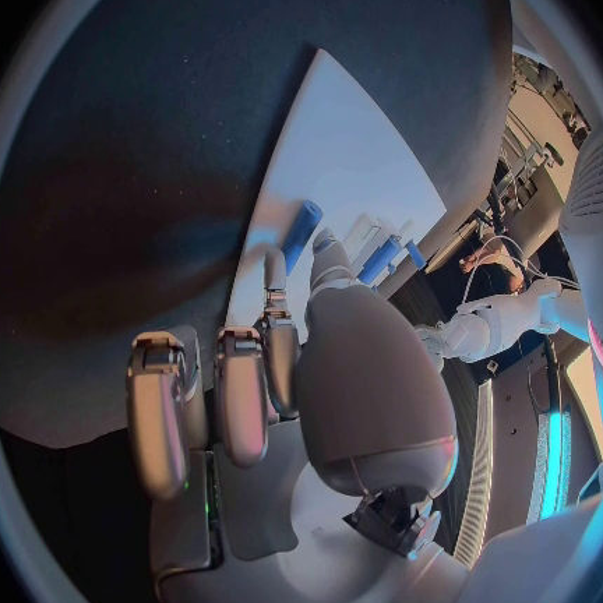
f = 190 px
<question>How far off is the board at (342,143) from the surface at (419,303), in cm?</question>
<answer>~219.0 centimeters.</answer>
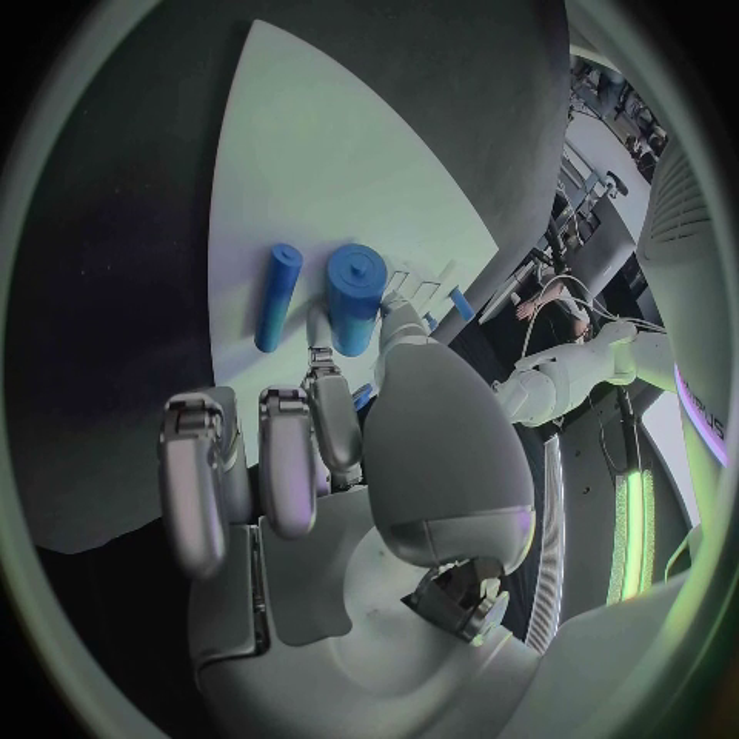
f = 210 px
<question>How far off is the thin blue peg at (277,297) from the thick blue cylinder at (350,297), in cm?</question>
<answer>~3.6 centimeters.</answer>
